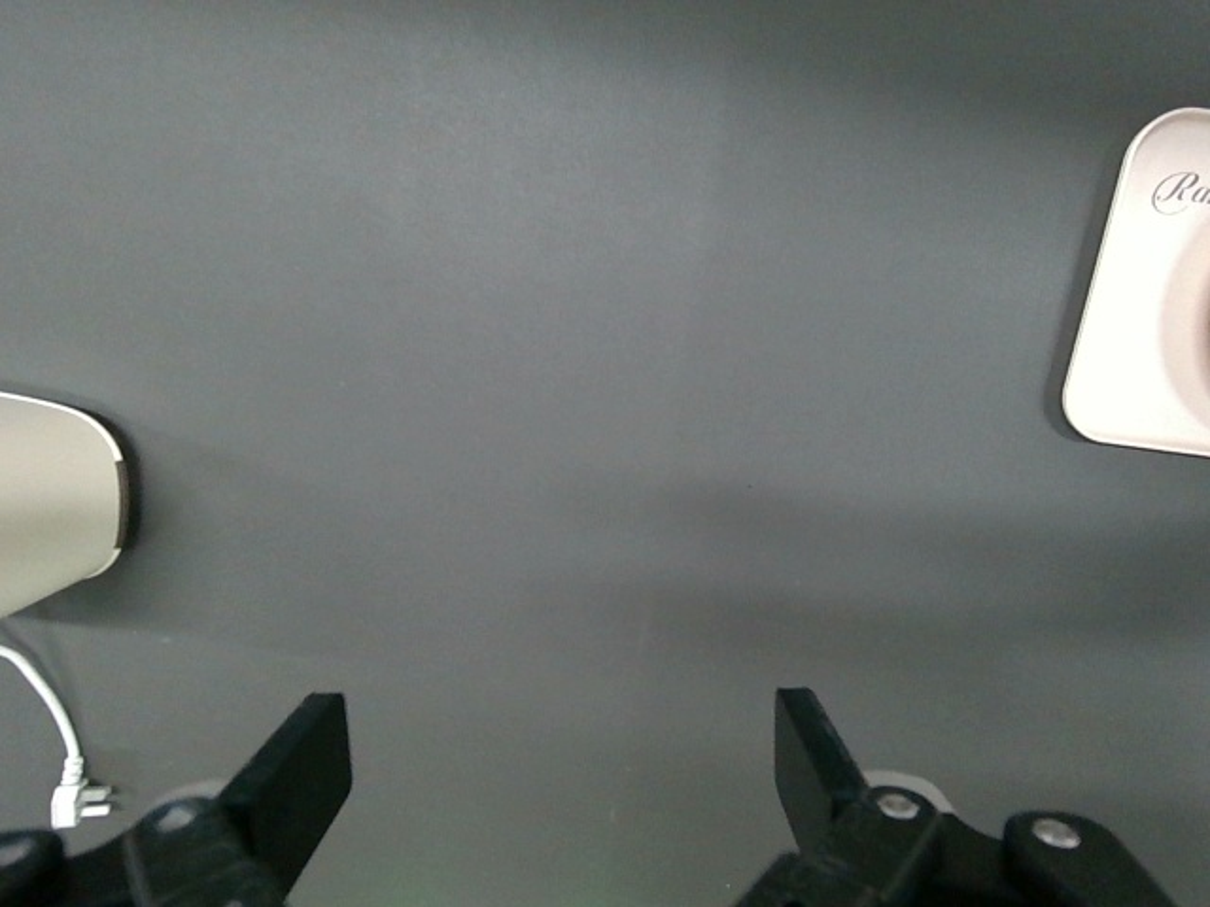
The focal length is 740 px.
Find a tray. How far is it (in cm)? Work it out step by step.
Location: (1144, 312)
Edges: (1135, 136), (1135, 448)
Apparent size = 448 − 136 = 312 px
Actual size ≈ 21.0 cm
Distance from the camera = focal length × actual size / apparent size = 740 × 21.0 / 312 = 49.8 cm
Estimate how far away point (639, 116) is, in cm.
48.7
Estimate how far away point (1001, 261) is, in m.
0.499
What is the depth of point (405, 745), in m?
0.598
